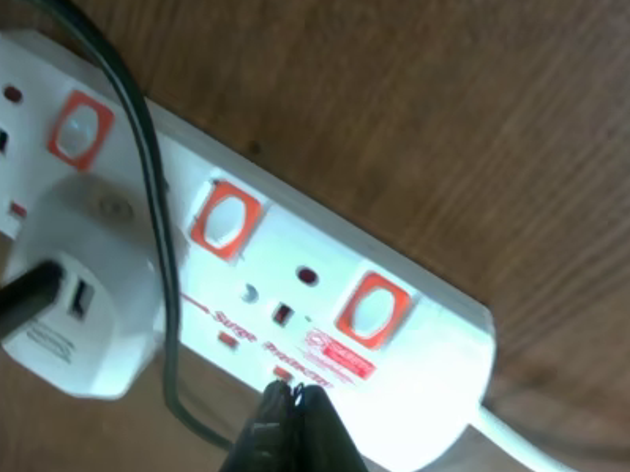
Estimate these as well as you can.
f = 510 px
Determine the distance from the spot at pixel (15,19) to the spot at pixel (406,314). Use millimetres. 168 millimeters
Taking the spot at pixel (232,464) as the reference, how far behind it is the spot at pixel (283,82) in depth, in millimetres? 98 millimeters
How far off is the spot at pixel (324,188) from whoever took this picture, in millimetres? 173 millimeters
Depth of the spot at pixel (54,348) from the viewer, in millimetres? 150 millimeters
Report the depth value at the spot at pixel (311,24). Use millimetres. 152 millimeters
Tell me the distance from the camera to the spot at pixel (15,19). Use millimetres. 174 millimeters
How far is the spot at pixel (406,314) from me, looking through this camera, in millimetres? 159 millimeters
